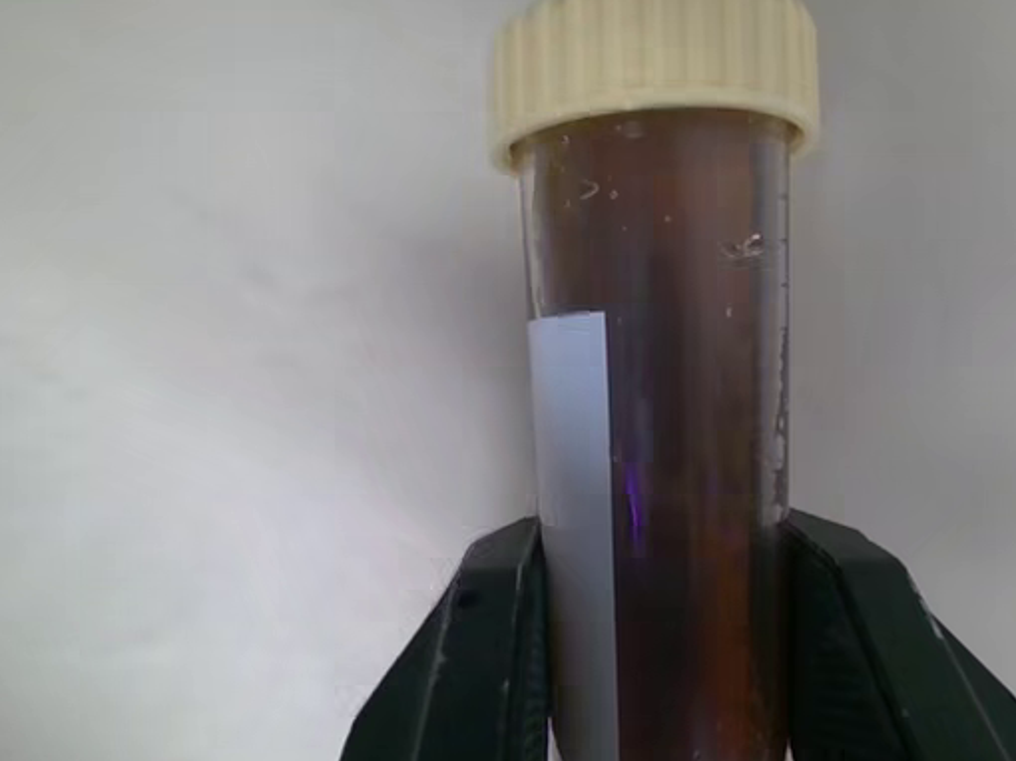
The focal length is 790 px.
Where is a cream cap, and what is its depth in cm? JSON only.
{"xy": [596, 48], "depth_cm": 6.8}
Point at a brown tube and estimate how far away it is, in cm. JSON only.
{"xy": [654, 208], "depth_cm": 7.0}
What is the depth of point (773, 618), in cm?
8.0
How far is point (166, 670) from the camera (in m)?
0.117
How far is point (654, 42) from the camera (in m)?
0.068
